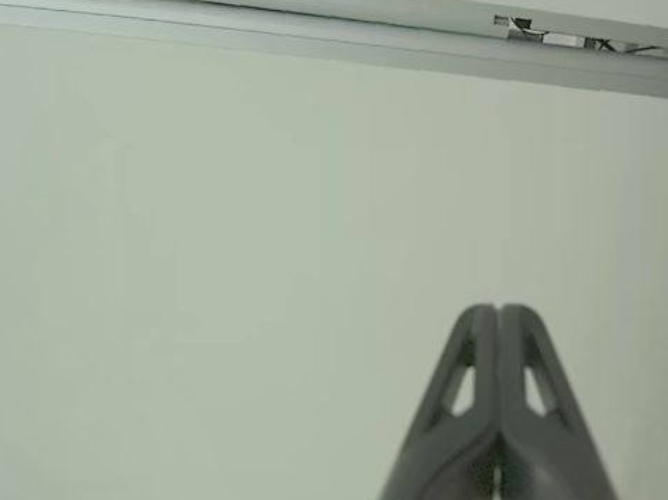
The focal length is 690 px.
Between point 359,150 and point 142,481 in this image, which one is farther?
point 142,481

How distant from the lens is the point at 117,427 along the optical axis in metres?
1.005

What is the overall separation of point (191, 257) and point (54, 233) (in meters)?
0.149

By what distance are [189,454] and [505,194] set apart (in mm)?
586

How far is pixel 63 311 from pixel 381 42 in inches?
20.01

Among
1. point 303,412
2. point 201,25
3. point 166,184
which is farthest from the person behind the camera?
point 303,412

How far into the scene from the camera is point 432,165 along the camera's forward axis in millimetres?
720

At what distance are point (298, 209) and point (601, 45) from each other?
14.01 inches

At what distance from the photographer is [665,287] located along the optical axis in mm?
726

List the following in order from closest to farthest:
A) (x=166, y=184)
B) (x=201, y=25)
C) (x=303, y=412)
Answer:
(x=201, y=25), (x=166, y=184), (x=303, y=412)

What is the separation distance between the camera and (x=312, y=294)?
0.830 m

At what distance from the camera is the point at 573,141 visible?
0.674 meters

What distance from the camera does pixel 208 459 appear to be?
101.2 cm

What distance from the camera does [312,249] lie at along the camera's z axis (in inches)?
31.47

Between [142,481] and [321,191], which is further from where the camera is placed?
[142,481]

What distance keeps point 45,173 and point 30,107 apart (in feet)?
0.234

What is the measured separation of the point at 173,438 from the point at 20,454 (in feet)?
0.753

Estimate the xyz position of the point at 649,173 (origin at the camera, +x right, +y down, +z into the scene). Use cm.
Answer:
(32.1, -8.2, 66.9)

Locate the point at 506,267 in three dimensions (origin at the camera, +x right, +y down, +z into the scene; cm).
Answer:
(19.2, 1.8, 76.1)

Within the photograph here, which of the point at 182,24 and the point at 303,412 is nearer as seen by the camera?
the point at 182,24

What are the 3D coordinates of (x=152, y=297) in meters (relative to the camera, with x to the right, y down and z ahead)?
(-0.204, 0.056, 0.874)

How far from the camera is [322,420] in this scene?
933 mm

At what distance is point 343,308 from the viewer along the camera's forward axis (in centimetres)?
83.3
